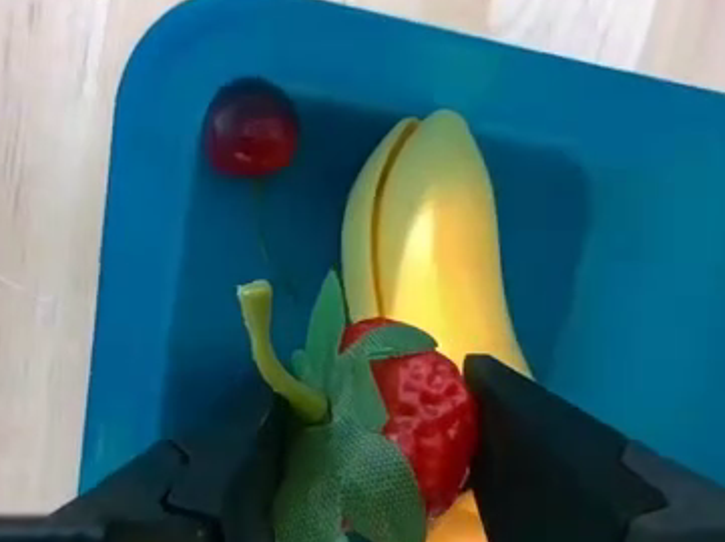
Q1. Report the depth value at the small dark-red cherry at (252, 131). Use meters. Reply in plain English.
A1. Seen from the camera, the small dark-red cherry at (252, 131) lies at a depth of 0.137 m.

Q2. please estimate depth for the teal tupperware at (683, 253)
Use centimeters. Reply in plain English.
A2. The camera is separated from the teal tupperware at (683, 253) by 14.3 cm.

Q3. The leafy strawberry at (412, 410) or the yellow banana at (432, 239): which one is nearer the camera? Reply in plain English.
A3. For the leafy strawberry at (412, 410) versus the yellow banana at (432, 239), closer to the camera is the leafy strawberry.

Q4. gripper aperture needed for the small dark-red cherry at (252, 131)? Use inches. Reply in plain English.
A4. In reality, the small dark-red cherry at (252, 131) is 0.8 in wide.

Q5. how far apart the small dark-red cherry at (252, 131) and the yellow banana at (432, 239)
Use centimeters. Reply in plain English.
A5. The vector from the small dark-red cherry at (252, 131) to the yellow banana at (432, 239) has a length of 4.4 cm.

